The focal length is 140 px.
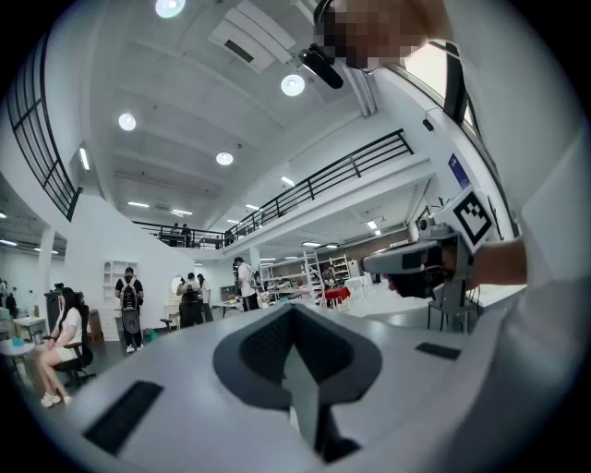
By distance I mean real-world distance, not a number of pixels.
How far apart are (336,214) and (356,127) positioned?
2554mm

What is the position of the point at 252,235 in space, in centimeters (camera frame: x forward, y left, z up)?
(461.3, 143.0, 4.8)

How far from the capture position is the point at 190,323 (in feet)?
5.268

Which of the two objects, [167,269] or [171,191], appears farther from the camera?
[171,191]

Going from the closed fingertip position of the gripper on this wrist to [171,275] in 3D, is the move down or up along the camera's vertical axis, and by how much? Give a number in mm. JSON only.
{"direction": "down", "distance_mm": 1065}

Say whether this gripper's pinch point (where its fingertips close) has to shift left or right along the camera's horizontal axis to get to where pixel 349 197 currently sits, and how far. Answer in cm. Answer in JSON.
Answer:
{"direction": "right", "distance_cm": 118.2}

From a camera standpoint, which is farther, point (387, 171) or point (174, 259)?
point (174, 259)

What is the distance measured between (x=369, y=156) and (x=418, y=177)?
4.146ft

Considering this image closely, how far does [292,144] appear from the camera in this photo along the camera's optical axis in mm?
4143

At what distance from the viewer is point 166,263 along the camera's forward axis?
10.189ft

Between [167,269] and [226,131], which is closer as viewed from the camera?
[167,269]

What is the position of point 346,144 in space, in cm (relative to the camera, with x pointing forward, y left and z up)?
(321.0, -139.2, 246.7)

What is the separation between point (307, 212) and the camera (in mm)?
3418

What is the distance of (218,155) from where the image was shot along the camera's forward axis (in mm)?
3566

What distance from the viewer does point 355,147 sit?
3076mm

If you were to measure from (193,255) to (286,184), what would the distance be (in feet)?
17.528

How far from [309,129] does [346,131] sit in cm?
121.6

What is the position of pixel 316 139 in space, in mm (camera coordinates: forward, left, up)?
(3682, -650, 2948)

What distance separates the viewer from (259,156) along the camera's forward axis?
5047 mm

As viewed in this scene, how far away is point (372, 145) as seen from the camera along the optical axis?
2.730 metres

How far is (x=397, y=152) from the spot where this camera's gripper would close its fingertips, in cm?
381.5

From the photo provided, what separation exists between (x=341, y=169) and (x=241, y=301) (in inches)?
154.81

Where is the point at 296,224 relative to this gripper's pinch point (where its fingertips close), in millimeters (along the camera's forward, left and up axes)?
(3527, -49, 358)

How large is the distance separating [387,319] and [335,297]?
1.566 metres

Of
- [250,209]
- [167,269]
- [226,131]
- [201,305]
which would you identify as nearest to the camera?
[201,305]

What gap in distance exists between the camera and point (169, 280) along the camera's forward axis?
3039 mm

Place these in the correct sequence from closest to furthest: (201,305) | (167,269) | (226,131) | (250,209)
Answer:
(201,305) → (167,269) → (226,131) → (250,209)
